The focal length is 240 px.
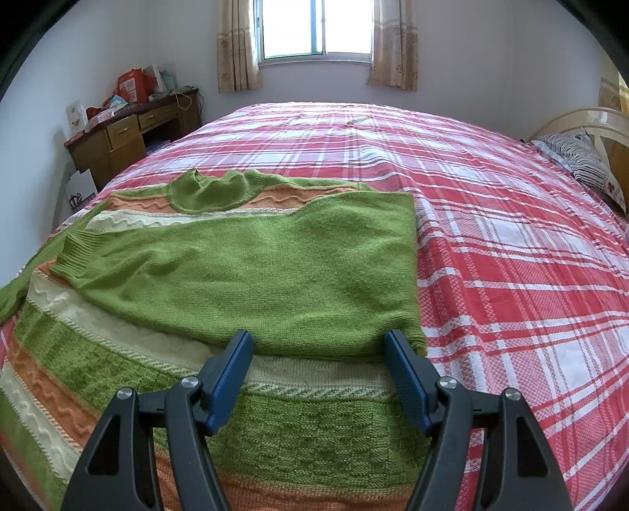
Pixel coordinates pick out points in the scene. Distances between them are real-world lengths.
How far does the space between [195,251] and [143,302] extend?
0.188ft

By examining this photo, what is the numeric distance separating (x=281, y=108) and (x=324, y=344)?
1036 mm

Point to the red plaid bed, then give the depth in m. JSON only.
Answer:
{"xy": [491, 235], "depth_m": 0.206}

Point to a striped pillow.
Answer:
(581, 161)

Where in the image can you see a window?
(314, 28)

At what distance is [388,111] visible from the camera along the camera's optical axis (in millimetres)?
833

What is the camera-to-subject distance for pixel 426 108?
151.1 cm

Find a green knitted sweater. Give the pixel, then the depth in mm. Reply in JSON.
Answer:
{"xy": [244, 275], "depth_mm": 154}

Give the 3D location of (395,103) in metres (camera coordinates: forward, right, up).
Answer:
(1.559, 0.640, 1.366)

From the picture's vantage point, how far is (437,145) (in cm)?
43.9

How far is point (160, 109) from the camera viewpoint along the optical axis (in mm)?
1243

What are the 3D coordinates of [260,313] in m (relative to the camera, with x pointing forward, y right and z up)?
(0.135, -0.032, -0.025)

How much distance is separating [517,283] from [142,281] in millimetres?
311

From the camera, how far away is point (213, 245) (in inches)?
6.97

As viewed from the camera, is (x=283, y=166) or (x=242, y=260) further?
(x=283, y=166)

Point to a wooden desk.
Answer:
(130, 133)

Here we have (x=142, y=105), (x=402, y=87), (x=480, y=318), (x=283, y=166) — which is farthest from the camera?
(x=402, y=87)

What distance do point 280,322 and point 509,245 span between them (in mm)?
241

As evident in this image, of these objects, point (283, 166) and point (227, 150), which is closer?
point (283, 166)

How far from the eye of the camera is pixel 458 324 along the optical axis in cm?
12.6

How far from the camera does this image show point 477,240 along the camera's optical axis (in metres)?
0.200

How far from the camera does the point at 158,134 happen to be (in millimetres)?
1509
